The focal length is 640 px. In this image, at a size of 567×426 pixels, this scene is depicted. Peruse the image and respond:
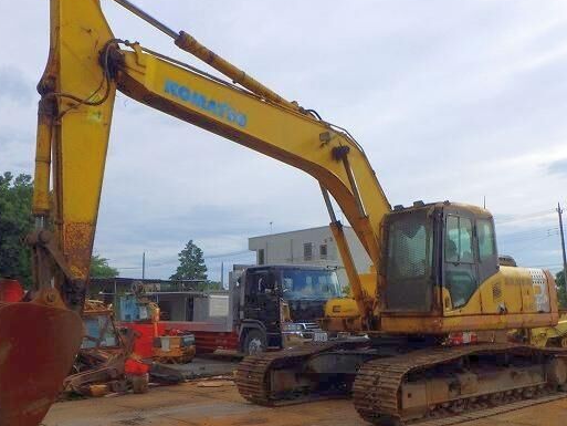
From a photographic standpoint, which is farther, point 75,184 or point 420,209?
point 420,209

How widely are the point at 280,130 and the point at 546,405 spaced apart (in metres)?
5.41

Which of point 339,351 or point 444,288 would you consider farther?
point 339,351

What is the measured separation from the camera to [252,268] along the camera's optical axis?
610 inches

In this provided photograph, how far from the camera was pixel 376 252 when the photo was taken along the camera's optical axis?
8837mm

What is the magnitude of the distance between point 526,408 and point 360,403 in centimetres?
296

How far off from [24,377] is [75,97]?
8.62ft

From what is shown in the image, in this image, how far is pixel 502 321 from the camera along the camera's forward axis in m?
8.86

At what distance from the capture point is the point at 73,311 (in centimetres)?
514

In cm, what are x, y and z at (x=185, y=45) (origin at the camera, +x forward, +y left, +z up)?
(737, 112, 190)

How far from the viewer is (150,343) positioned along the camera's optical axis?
47.7ft

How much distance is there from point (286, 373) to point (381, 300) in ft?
5.89

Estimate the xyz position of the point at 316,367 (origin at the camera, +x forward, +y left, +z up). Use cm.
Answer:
(935, -48, -226)

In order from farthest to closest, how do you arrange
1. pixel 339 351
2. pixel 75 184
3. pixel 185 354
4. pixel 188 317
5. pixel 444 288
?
pixel 188 317 → pixel 185 354 → pixel 339 351 → pixel 444 288 → pixel 75 184

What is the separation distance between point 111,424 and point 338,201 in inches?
164

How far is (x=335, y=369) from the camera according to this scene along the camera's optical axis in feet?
31.3

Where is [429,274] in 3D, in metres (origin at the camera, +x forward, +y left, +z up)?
(8.13, -1.83, -0.78)

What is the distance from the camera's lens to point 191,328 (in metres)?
17.8

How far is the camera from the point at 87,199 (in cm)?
580

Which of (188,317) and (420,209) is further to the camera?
(188,317)

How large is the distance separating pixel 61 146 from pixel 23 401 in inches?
90.7

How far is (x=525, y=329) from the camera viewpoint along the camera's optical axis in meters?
9.92

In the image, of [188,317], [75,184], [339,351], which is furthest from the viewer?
[188,317]
